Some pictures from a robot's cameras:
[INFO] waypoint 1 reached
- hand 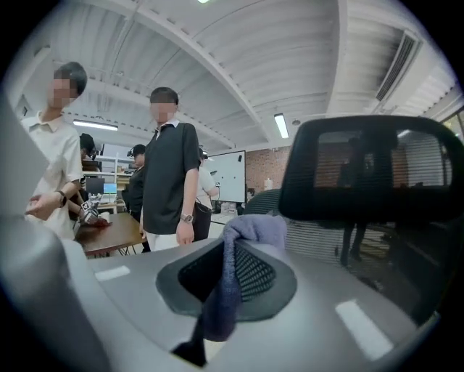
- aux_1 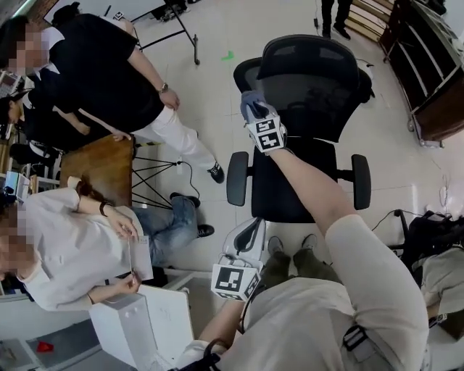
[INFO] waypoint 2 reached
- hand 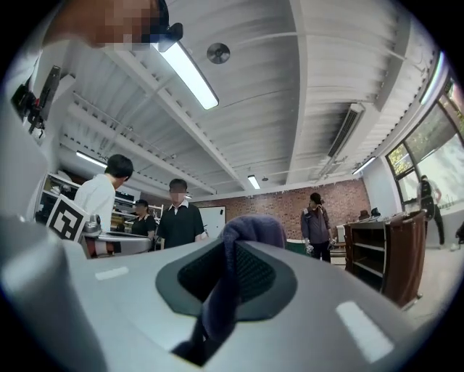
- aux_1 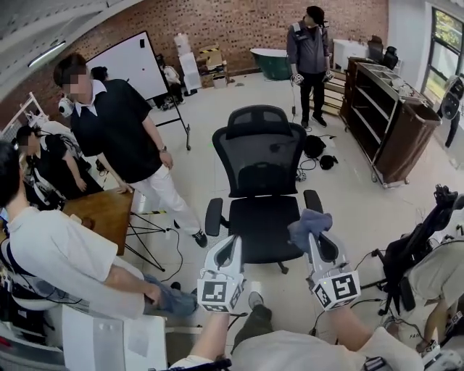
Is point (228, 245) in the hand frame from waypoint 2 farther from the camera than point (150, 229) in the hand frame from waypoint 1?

No

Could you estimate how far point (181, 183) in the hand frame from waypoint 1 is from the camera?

655 mm

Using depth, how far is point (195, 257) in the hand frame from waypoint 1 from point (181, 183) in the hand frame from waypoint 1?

658 mm

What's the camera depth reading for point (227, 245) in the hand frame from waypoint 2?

97 mm

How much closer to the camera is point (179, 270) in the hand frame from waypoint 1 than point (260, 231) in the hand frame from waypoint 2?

53 mm

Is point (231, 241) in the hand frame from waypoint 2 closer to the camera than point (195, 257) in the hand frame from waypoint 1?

No

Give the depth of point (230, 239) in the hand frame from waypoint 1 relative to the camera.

99 mm

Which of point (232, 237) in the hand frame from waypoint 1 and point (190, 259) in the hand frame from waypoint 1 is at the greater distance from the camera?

Point (232, 237) in the hand frame from waypoint 1

